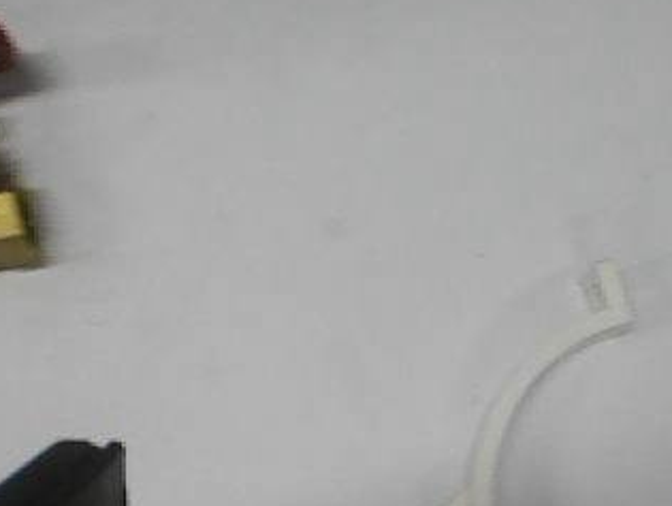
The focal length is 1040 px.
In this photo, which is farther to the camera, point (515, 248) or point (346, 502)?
point (515, 248)

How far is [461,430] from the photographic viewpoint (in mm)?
310

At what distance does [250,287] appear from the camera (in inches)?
12.80

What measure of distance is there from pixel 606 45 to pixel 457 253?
0.296ft

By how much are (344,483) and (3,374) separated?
0.106 meters

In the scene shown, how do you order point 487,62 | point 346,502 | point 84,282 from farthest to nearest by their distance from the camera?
point 487,62, point 84,282, point 346,502

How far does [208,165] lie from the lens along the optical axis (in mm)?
338

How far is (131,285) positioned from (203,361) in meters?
0.033

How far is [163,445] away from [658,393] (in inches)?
5.86

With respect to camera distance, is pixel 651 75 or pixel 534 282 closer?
pixel 534 282

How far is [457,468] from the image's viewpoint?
1.006 ft

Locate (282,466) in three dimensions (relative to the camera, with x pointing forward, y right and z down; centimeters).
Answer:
(30.8, -1.6, 6.3)

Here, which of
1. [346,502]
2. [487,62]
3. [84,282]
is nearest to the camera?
[346,502]

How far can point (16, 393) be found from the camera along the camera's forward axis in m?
0.316

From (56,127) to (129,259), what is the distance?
0.166 feet

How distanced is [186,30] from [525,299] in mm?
143

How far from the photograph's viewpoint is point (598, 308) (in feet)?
1.021

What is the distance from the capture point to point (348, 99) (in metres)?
0.345

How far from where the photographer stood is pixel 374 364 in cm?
31.7

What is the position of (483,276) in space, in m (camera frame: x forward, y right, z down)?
(0.325, 0.046, 0.007)

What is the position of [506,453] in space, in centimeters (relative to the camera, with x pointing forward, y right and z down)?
(30.7, 5.1, 6.0)

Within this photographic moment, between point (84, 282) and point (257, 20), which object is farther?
point (257, 20)

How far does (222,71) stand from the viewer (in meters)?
0.348
